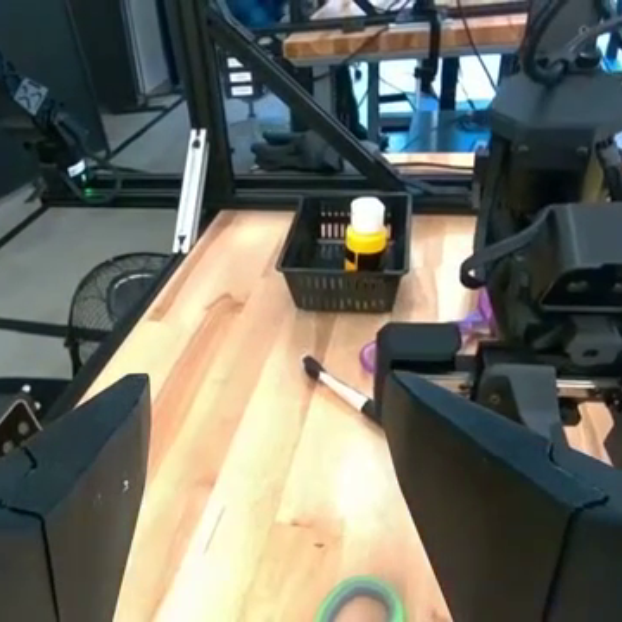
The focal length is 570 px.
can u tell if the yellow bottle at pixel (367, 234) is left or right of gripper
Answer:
right
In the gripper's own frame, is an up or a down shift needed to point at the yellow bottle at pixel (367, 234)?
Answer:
Down.
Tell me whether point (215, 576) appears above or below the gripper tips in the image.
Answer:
Below.
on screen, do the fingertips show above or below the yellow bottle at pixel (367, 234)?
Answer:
Below.
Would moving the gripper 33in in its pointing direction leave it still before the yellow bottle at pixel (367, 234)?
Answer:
No.
